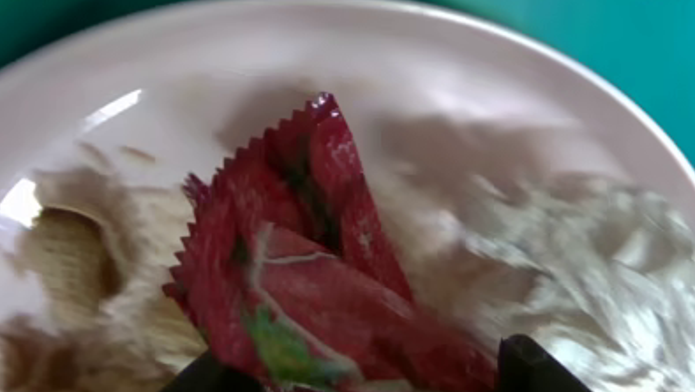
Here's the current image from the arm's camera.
How would the gripper need to translate, in its own coordinates, for its tips to touch the white plate at <171, 82>, in cm? left by 4 cm, up by 4 cm, forward by 3 cm
how far r the fingers from the red wrapper at <288, 288>
Measure in cm. 2 cm
